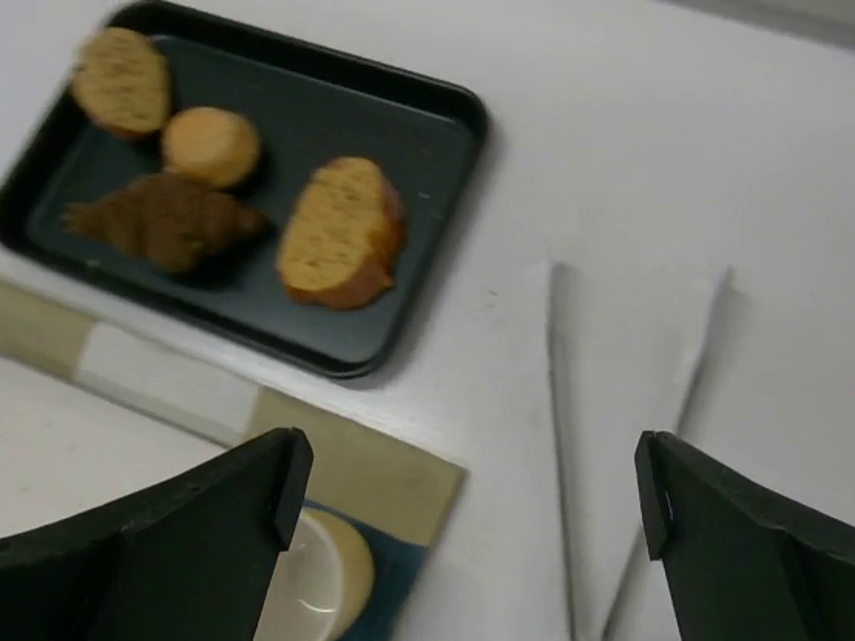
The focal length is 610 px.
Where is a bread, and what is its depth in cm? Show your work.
Position in the image: (165, 221)
Opposite edges: (147, 261), (183, 176)
Apparent span = √((183 - 147)² + (261 - 176)²) = 92 px
Real span ≈ 6.6 cm
Distance from the camera = focal length × real span / apparent span = 610 × 6.6 / 92 = 43.8 cm
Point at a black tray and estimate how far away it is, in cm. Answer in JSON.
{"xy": [327, 110], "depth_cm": 48.3}
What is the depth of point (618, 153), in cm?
45.7
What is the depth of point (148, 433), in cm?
40.6
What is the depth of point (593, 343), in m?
0.420
